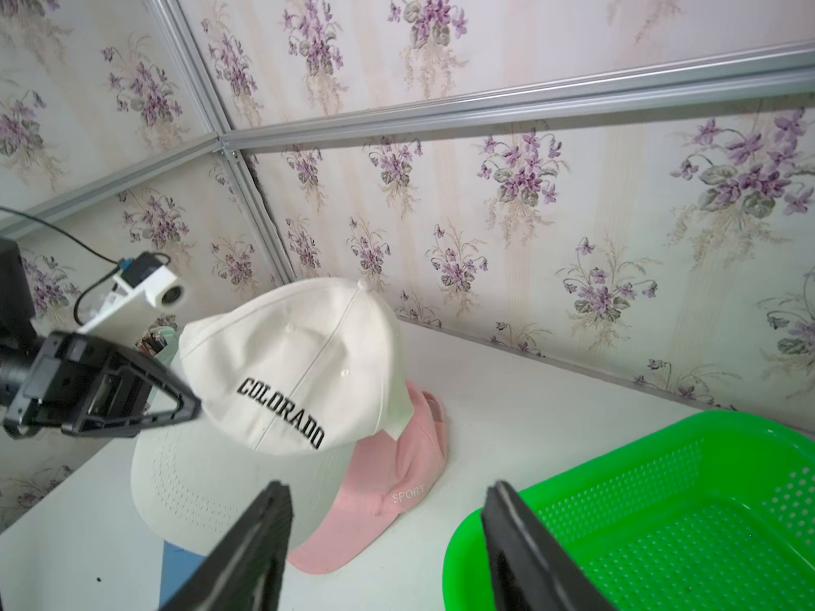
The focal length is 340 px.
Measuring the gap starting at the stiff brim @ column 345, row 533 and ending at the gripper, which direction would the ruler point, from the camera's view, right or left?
right
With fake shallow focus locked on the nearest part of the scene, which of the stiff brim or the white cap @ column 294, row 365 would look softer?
the stiff brim
